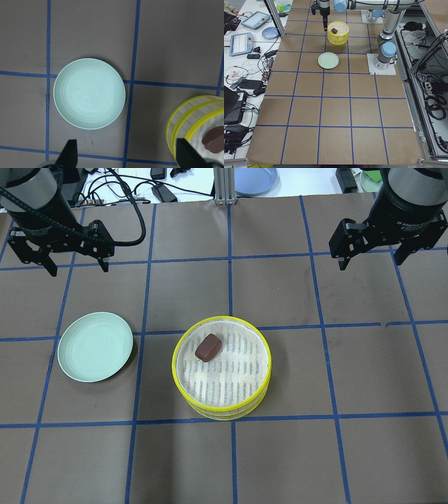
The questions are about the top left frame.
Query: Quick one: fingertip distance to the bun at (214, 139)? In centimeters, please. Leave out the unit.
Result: 30.5
